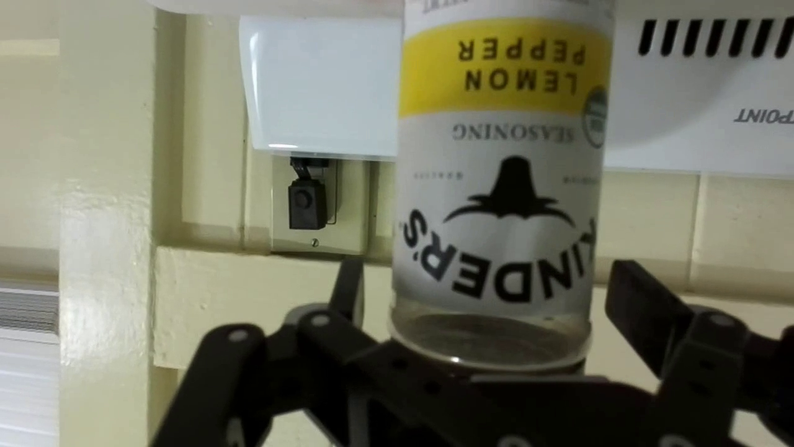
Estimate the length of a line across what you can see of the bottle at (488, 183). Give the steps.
Real span ≈ 5.9 cm
Endpoints: (396, 179), (599, 189)
Apparent span = sqrt((599 - 396)^2 + (189 - 179)^2) = 203 px
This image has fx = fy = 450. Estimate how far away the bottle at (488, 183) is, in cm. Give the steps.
Distance from the camera = focal length * real span / apparent span = 450 * 5.9 / 203 = 13.1 cm
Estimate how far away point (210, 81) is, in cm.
35.7
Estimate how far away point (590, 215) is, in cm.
13.0
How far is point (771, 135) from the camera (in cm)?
24.9
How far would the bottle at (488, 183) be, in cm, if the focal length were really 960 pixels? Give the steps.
Distance from the camera = focal length * real span / apparent span = 960 * 5.9 / 203 = 27.9 cm
